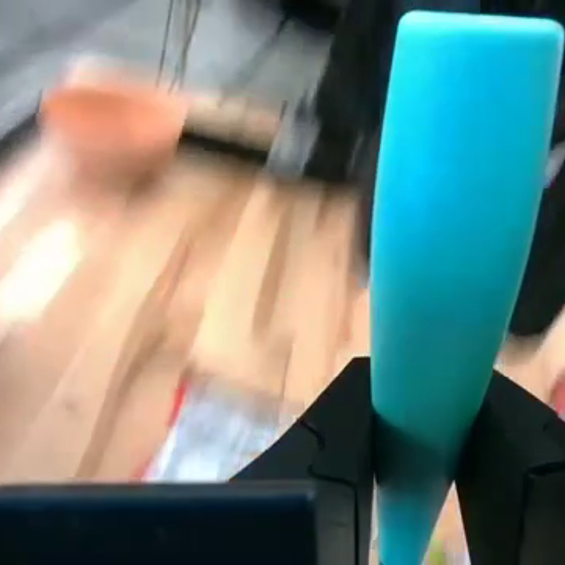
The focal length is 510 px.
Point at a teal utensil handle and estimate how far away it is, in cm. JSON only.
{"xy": [468, 123], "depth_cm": 5.7}
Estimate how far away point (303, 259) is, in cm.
58.7
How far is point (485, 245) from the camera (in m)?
0.064
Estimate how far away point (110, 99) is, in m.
0.616
